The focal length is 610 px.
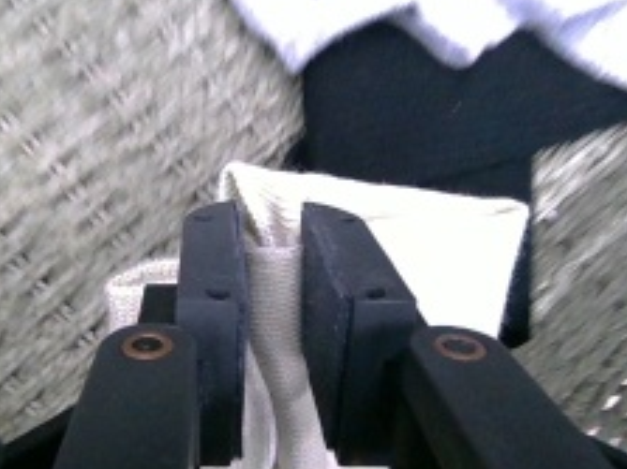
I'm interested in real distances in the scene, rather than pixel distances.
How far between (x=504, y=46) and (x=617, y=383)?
108 mm

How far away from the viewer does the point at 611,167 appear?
20.3cm

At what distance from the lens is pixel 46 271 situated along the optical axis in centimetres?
17.5

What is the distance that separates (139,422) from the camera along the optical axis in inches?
2.38

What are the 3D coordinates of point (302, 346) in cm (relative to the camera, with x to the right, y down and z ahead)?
(-0.2, 2.0, 10.9)

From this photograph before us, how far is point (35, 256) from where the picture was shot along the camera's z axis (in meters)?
0.174

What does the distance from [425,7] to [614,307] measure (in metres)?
0.110

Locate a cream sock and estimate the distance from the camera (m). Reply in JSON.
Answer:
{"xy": [417, 256], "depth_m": 0.121}

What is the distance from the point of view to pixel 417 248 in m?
0.120

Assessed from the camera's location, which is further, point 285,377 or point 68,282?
point 68,282

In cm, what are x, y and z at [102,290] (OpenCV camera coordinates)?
(-6.4, 1.7, 17.8)

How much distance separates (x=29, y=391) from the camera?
17.3 cm

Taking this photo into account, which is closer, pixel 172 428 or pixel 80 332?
pixel 172 428

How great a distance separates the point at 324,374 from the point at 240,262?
0.021 meters

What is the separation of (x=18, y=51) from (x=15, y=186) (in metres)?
0.041

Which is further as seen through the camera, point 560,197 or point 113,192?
point 560,197

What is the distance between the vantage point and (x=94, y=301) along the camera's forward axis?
0.177 metres

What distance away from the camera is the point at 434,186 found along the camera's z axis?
0.181m
